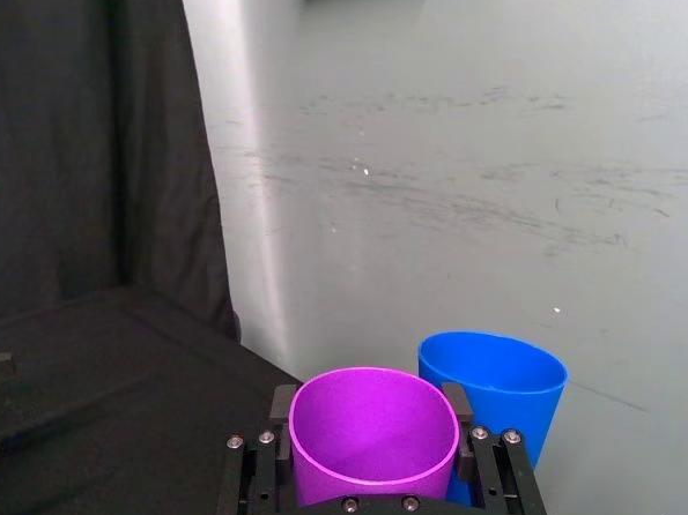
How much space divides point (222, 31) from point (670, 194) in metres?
0.788

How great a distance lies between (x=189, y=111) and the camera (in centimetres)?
80.7

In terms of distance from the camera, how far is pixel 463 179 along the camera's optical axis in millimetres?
603

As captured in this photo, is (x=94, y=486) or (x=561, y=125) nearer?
(x=94, y=486)

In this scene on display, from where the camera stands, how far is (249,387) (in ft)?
1.625

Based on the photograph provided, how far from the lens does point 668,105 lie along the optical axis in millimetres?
423

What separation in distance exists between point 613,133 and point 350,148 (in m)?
0.388

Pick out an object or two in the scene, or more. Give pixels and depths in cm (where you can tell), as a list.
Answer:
- purple cup (372,433): 16.9 cm
- blue cup (498,382)

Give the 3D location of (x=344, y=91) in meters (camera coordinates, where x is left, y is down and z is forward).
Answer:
(0.000, -0.264, 0.721)

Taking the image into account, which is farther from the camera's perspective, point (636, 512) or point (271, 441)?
point (636, 512)

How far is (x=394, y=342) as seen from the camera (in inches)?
30.91

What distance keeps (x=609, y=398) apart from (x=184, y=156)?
75.3 centimetres

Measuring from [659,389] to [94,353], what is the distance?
0.663 meters

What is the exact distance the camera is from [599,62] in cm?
45.4

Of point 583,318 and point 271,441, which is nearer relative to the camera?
point 271,441

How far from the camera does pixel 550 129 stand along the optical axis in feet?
1.656

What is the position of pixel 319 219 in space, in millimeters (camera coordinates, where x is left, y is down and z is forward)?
(45, -70, 851)

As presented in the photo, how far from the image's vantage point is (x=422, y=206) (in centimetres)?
66.5
